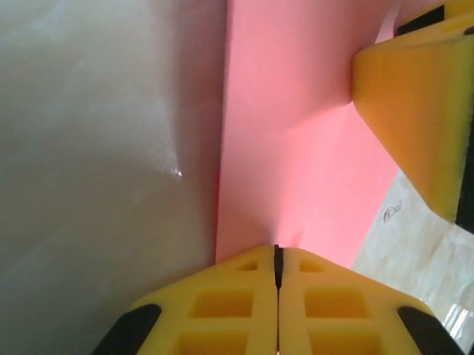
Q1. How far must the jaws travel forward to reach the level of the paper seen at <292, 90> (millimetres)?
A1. 14

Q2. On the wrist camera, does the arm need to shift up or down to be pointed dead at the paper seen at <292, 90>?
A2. up

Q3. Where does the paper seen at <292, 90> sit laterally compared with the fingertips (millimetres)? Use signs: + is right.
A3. 3

